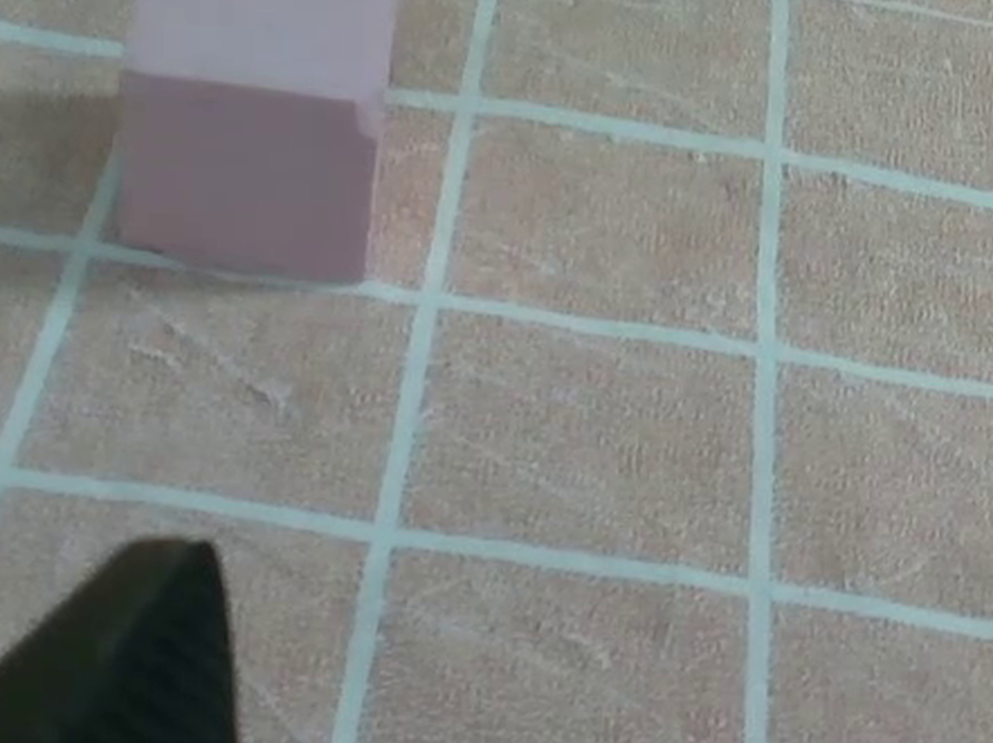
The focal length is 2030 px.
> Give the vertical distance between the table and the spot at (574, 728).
Its height is 0.000 metres.
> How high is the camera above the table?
It's 0.217 metres up.
